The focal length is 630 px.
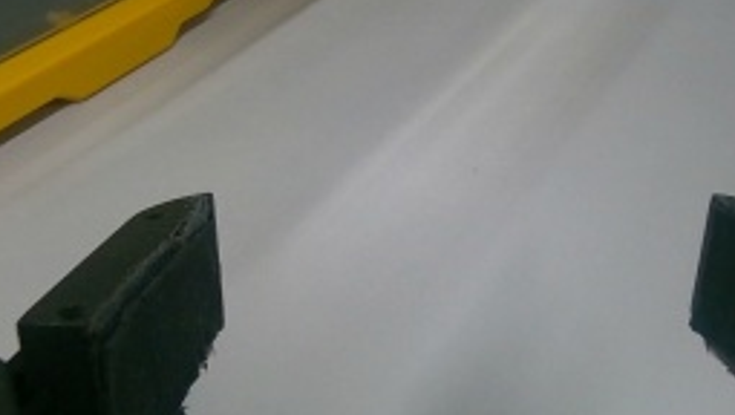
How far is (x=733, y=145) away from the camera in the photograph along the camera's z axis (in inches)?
10.14

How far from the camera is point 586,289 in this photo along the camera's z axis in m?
0.214

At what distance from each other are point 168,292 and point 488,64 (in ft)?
0.793

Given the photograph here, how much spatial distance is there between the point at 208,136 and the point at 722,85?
0.235m

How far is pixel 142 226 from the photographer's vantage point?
0.084 meters

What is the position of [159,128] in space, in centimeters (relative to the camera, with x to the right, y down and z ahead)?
(-8.6, -3.3, 26.5)

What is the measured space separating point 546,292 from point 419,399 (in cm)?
5.9

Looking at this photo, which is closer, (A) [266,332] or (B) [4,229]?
(A) [266,332]

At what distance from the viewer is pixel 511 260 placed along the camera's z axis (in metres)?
0.222

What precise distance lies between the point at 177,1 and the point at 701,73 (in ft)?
0.814

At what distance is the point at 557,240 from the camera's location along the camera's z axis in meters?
0.228

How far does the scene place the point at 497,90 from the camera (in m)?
0.279

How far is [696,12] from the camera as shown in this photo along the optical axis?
319mm

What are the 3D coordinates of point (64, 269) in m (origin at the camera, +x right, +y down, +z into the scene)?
(-0.104, 0.021, 0.222)

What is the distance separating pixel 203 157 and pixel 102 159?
3.9 cm

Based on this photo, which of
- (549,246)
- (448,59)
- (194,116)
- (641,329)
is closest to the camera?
(641,329)

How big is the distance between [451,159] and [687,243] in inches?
3.73

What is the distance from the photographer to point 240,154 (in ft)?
0.838

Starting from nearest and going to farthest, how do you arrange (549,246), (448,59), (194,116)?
1. (549,246)
2. (194,116)
3. (448,59)

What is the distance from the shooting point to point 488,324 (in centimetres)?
20.7

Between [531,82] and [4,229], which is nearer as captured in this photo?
[4,229]

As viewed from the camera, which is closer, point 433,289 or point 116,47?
point 433,289

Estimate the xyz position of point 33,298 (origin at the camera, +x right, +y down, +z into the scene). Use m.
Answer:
(-0.111, 0.030, 0.215)
